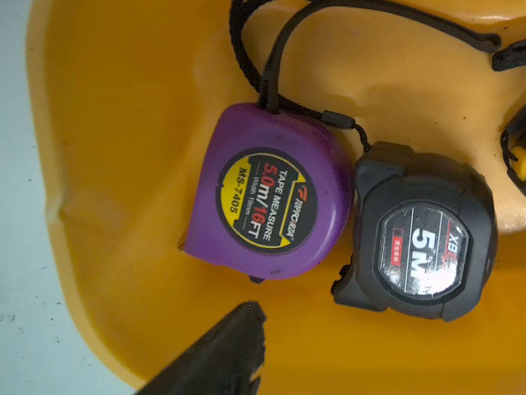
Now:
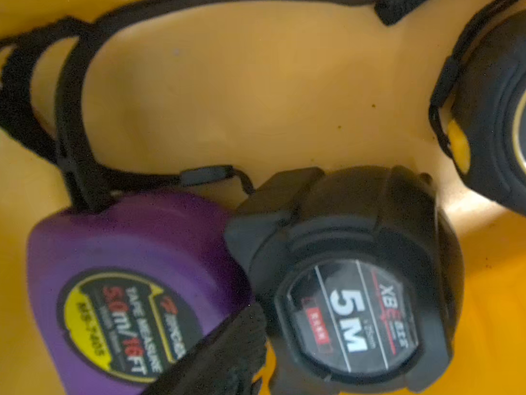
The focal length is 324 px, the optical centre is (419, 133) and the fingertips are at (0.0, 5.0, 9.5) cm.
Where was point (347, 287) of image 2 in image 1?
[427, 229]
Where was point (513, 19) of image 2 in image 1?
out of view
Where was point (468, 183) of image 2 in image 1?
[522, 188]
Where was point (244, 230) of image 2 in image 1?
[371, 168]
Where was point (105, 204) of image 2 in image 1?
[275, 111]
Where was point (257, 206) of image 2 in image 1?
[381, 153]
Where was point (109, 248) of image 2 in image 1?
[286, 138]
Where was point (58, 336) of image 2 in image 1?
[212, 187]
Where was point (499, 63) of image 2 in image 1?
out of view
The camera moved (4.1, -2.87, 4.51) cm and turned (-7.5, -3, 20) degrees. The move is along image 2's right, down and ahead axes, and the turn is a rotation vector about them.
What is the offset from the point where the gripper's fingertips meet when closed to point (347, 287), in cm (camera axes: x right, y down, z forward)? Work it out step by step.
In image 1: (427, 229)
Lens distortion: small
Corrected for the turn = (427, 229) rotated by (7.5, 3, -20) degrees = (468, 174)
Parallax in x = 468 - 347 = 121 px
Pixels from centre = 468 - 419 = 49 px
Depth = (focal length × move right - pixels from centre × move ahead) / parallax = (324 × 4.1 - 49 × 4.51) / 121 = (1328.4 - 220.99) / 121 = 1107.41 / 121 = 9.2 cm
Right of the camera ≈ -2.0 cm
Down from the camera ≈ 4.1 cm
From the fingertips = (right, down, depth) - fingertips = (-2.0, 4.1, 9.2) - (0.0, 5.0, 9.5) = (-2.0, -0.9, -0.3) cm
Would the fingertips close on that exact spot? maybe
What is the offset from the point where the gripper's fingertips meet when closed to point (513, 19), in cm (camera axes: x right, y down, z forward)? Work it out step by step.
In image 1: out of view, so can't triangulate
Depth by eye ≈ 9.8 cm
Right of the camera ≈ 2.9 cm
Down from the camera ≈ -3.2 cm
From the fingertips = (right, down, depth) - fingertips = (2.9, -3.2, 9.8) - (0.0, 5.0, 9.5) = (2.9, -8.2, 0.3) cm
Would the fingertips close on that exact spot? no
